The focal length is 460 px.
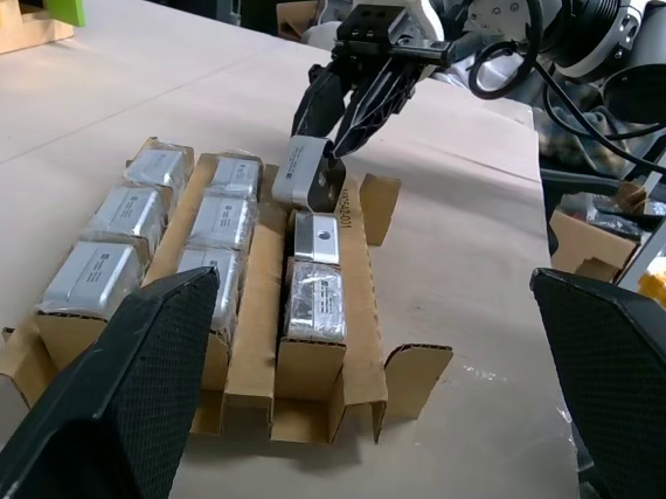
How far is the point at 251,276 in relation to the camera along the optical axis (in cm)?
20.4

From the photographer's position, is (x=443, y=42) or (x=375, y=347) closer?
(x=375, y=347)

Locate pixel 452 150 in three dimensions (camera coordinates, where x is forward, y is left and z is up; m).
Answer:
(0.479, -0.125, 0.103)

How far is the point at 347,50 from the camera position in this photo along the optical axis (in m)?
0.29

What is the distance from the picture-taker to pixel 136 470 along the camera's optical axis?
0.06m

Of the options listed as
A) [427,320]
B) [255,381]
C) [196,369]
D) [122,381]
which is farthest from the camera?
[427,320]

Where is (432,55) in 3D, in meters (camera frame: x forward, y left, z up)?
(0.270, -0.059, 0.114)

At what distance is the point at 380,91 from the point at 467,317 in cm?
14.1

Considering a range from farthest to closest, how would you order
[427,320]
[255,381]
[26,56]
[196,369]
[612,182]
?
1. [612,182]
2. [26,56]
3. [427,320]
4. [255,381]
5. [196,369]

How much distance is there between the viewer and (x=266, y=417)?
187 millimetres

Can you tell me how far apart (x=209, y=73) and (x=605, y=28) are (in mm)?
397

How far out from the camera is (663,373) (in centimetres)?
6.3

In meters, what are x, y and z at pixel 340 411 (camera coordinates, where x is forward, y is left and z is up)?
(0.169, -0.003, -0.060)

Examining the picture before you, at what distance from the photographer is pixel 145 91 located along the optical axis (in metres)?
0.45

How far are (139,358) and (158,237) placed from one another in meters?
0.17

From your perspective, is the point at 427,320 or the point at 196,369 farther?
the point at 427,320

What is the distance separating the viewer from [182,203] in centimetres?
24.9

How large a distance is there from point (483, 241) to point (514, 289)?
53 millimetres

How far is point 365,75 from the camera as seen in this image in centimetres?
29.3

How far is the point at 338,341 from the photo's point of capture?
0.17 m

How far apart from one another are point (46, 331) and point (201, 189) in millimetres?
120

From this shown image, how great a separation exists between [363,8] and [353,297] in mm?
205

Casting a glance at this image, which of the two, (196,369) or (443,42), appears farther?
(443,42)
